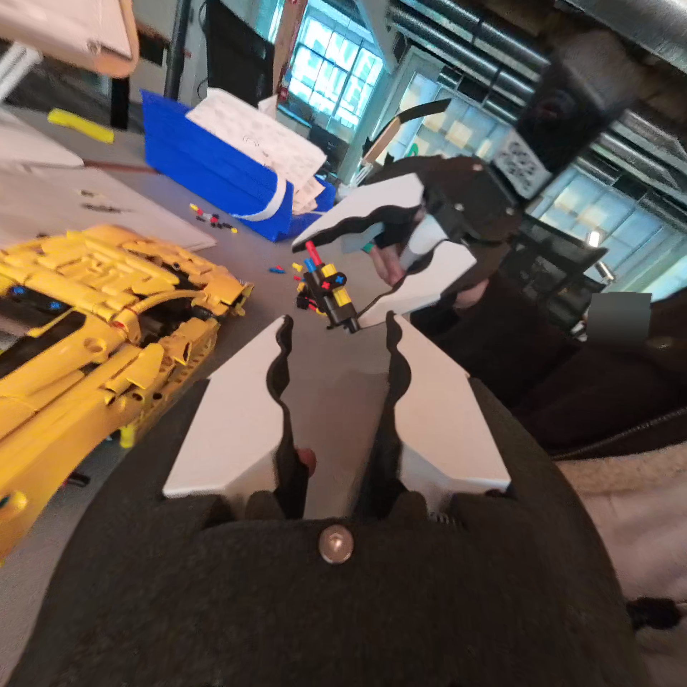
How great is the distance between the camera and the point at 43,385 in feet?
0.394

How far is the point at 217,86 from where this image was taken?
107.9cm

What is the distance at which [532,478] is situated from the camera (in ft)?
0.211

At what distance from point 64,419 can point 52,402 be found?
1.1cm

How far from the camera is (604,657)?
40mm

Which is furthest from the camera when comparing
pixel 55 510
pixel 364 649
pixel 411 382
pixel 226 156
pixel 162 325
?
pixel 226 156

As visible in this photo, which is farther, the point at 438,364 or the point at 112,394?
the point at 112,394

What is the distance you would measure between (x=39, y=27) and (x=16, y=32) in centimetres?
1.9

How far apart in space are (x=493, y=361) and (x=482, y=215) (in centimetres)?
17.2

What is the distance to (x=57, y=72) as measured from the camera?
9.192ft

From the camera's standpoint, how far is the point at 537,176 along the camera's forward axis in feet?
0.605

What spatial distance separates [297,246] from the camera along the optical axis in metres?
0.178

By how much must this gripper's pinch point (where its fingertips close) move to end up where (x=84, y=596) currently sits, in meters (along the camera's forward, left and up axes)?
(-0.106, 0.042, -0.055)

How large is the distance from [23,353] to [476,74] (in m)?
6.620

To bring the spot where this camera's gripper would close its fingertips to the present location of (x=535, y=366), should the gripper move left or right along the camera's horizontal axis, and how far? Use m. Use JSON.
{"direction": "right", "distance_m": 0.202}

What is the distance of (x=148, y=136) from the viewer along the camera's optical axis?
0.472 m

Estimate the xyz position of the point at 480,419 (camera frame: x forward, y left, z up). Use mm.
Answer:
(78, -37, -21)

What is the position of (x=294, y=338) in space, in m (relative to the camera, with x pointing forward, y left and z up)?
(0.318, 0.054, 0.005)

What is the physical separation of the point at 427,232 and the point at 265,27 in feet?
22.395

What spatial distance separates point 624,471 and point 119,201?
57.2cm

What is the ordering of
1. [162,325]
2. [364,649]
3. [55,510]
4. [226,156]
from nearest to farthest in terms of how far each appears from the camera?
[364,649] → [55,510] → [162,325] → [226,156]

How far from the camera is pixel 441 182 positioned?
0.664 ft

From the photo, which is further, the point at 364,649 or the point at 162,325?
the point at 162,325

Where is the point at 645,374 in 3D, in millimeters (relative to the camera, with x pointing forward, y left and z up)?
(213, -223, -23)

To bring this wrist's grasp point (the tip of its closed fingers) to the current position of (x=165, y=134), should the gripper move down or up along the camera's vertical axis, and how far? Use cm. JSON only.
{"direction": "up", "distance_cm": 31.9}

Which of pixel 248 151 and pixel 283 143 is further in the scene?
pixel 283 143

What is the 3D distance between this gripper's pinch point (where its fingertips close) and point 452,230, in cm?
11.4
